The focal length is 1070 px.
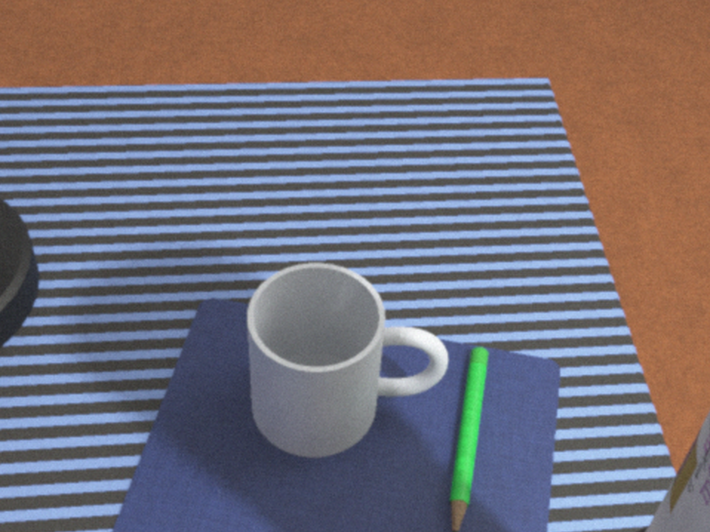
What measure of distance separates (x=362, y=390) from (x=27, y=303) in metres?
0.217

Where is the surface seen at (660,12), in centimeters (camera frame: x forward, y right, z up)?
(198.2, 57.6, 47.8)

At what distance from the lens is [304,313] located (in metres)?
0.606

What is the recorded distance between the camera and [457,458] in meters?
0.588

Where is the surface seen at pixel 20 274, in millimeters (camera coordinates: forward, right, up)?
(629, -195, -5)

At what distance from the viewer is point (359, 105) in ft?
2.594

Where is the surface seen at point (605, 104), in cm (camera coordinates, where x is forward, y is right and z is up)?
(180.1, 42.8, 27.6)

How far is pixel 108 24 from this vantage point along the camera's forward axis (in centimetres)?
187.9

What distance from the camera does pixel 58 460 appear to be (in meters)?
0.589

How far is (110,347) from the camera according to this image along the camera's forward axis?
0.639m

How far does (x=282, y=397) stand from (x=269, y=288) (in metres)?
0.059

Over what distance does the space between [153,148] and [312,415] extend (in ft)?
0.901

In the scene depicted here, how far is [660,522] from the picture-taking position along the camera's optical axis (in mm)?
359

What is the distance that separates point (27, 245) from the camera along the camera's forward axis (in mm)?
645

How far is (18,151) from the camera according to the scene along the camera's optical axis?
2.438ft
